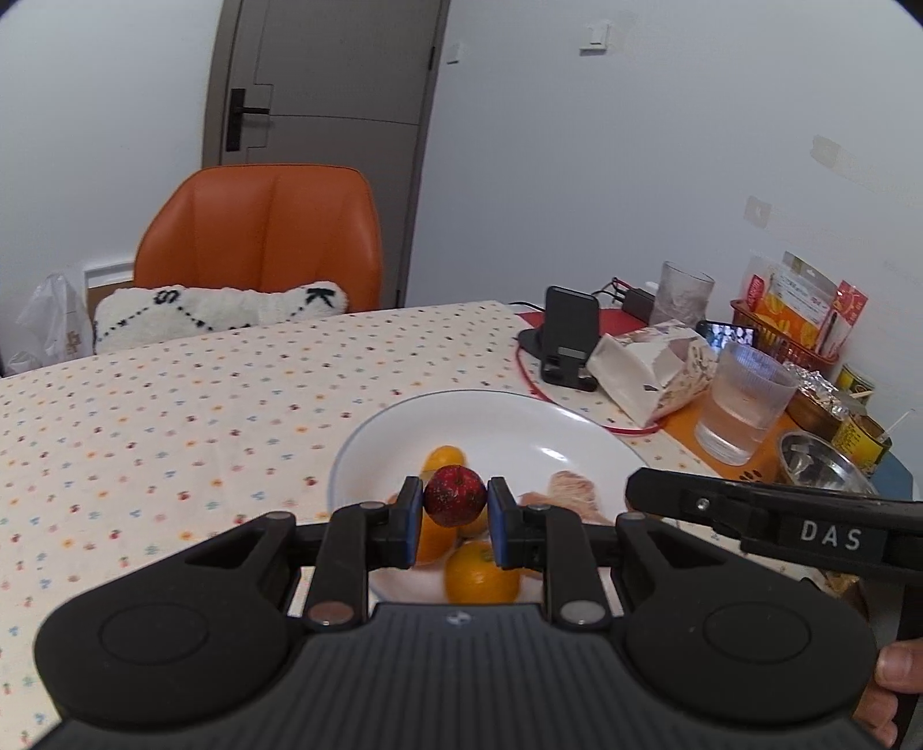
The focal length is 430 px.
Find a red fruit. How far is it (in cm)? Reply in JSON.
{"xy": [456, 493], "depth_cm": 14.0}
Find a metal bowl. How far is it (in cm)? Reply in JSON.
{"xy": [809, 462], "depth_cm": 32.5}
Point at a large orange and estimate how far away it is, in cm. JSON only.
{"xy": [472, 579], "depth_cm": 18.6}
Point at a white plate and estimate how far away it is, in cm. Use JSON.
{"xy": [520, 438], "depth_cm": 31.0}
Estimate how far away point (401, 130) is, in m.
1.505
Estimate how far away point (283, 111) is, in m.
1.223
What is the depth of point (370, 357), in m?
0.420
